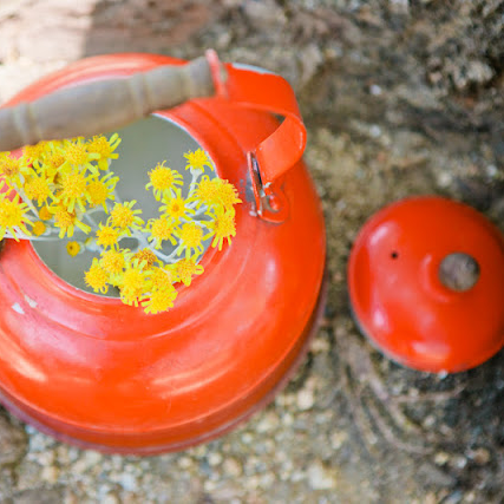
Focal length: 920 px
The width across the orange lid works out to 116 millimetres.
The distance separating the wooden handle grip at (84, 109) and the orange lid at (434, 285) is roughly 305 millimetres.
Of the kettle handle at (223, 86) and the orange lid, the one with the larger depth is the orange lid.
